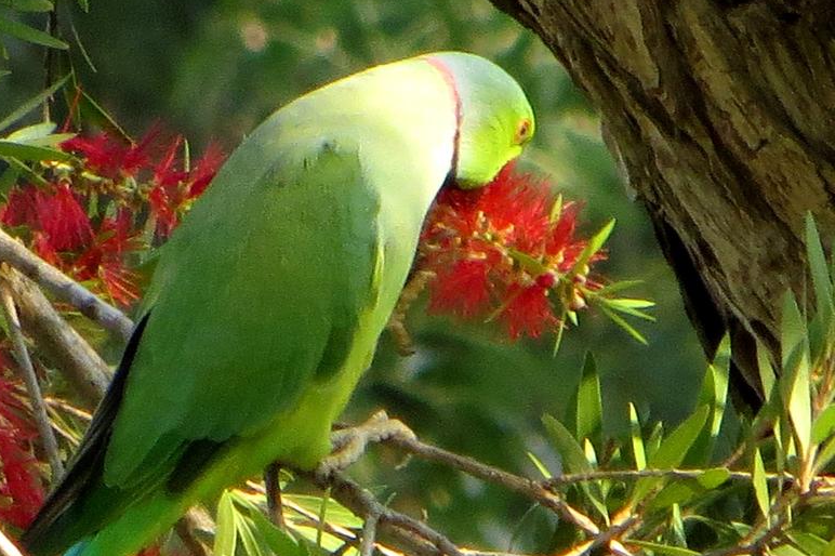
Please compute the straight-line distance between the red flower cluster at x=114, y=207 and the red bottlebrush flower at x=506, y=253. (in inches)
Answer: ~5.8 inches.
i need the depth for the red flower cluster at x=114, y=207
(in inches)
Answer: ~36.4 inches.
I want to know how far the green leaf at x=795, y=374 is from the camera. (in inches)
Answer: ~28.4 inches.
